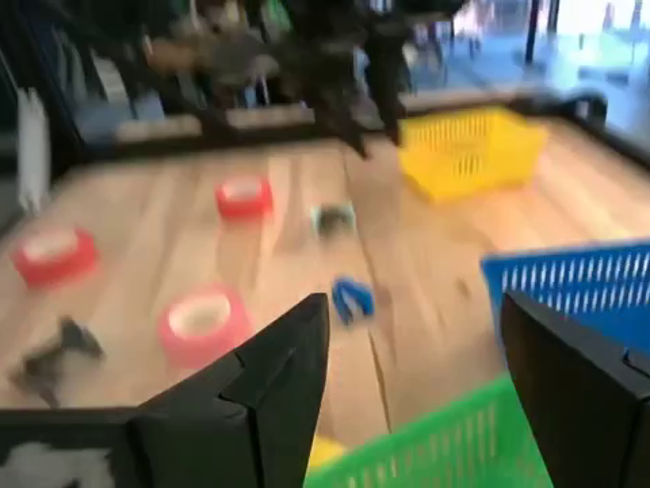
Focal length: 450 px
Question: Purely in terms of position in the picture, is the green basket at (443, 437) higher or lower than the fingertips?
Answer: Lower.

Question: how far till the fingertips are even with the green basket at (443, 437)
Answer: Roughly 6.1 cm.

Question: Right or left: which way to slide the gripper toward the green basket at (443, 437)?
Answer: Right.

